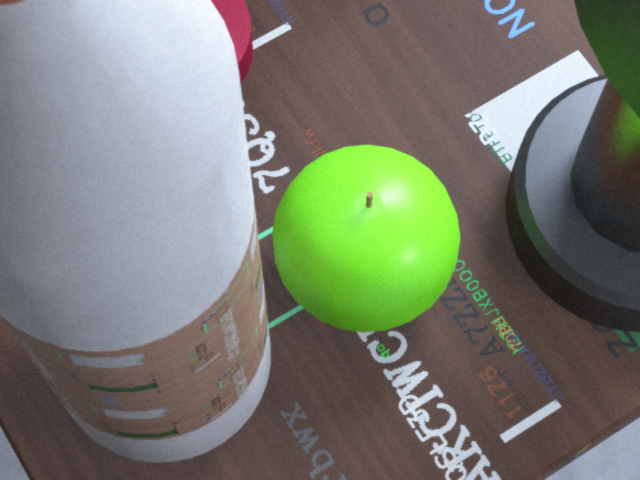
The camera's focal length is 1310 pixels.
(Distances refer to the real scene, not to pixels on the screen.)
- d(the spot at (573, 103), the spot at (135, 450)): 22.6 cm
- the spot at (135, 450) depth from viewpoint: 50.4 cm
- farther from camera (the spot at (47, 122) vs the spot at (573, 103)): the spot at (573, 103)
- depth at the spot at (453, 171): 56.9 cm
- farther item, the spot at (110, 140) vs the spot at (425, 301): the spot at (425, 301)
- the spot at (60, 311) depth estimate: 34.5 cm
- the spot at (453, 171) ↔ the spot at (60, 311) distance: 26.2 cm
- dist the spot at (47, 122) to the spot at (425, 301): 24.8 cm
